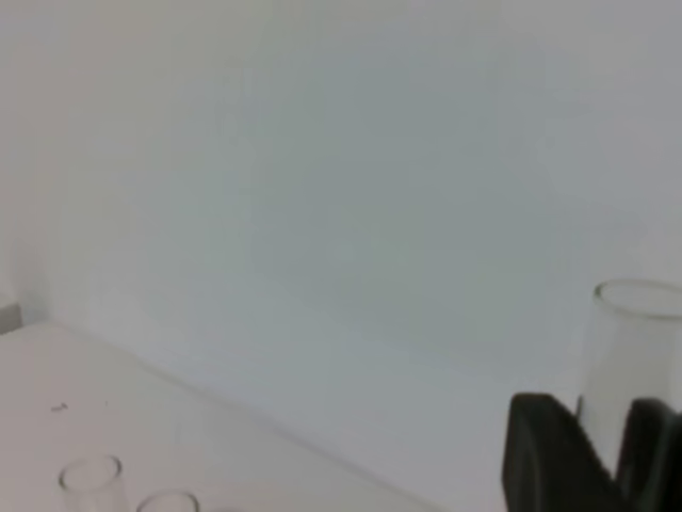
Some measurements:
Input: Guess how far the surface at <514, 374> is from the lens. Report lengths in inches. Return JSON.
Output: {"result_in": 13.1}
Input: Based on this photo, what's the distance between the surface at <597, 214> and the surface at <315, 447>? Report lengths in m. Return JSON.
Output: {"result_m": 0.239}
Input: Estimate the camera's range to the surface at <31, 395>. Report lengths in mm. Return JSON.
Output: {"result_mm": 482}
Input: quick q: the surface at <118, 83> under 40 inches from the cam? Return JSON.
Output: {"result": true}
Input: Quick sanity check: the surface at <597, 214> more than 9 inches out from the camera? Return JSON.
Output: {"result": true}
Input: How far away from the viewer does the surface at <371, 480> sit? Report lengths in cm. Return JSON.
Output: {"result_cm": 40.6}
